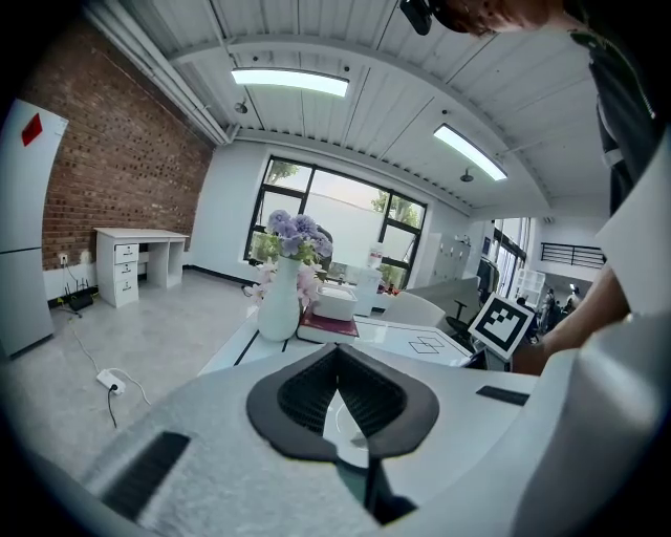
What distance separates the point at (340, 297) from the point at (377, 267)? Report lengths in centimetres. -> 237 cm
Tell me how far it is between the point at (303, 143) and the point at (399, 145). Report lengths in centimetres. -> 168 cm
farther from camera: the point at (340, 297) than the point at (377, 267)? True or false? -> false
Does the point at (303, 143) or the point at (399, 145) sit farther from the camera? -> the point at (303, 143)
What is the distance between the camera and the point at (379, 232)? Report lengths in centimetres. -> 323 cm
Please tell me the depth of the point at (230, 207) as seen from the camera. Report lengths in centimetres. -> 253 cm
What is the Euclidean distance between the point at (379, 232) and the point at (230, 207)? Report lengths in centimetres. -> 298 cm
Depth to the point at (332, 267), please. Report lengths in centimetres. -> 319 cm
